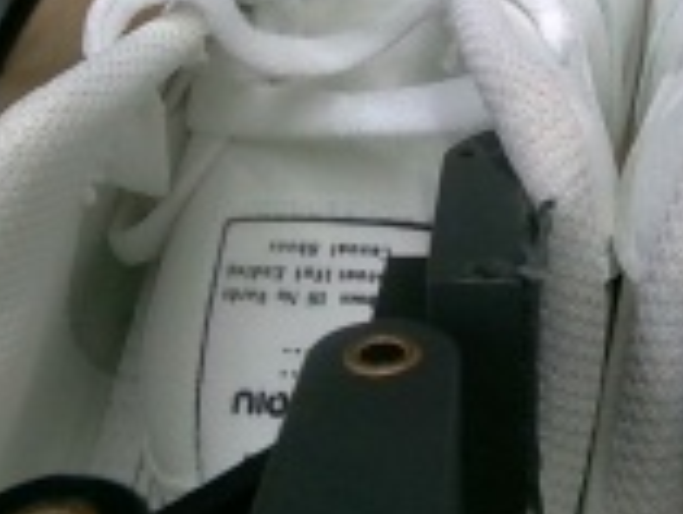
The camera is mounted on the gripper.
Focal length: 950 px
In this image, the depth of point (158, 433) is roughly 128 mm.
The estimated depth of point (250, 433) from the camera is 123 mm.
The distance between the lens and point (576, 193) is 90 mm.
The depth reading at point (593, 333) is 88 mm.
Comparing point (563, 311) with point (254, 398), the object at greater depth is point (254, 398).
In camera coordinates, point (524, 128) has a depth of 92 mm.
